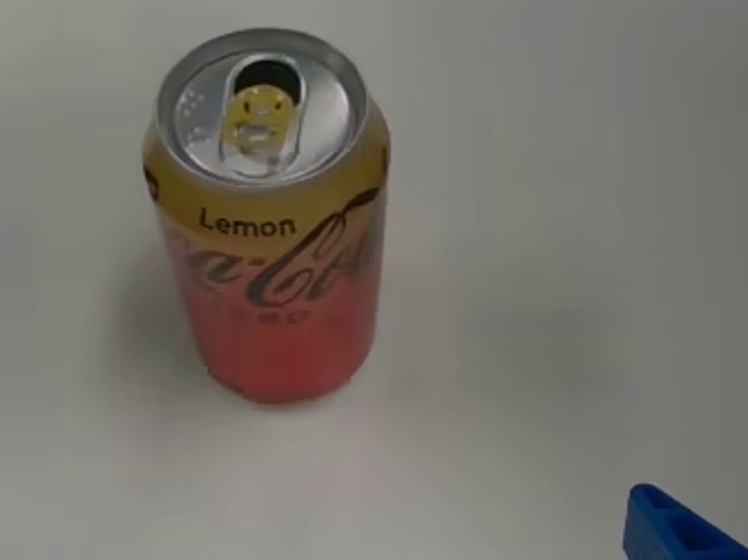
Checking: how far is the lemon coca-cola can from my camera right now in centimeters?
21.6
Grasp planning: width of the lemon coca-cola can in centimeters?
6.0
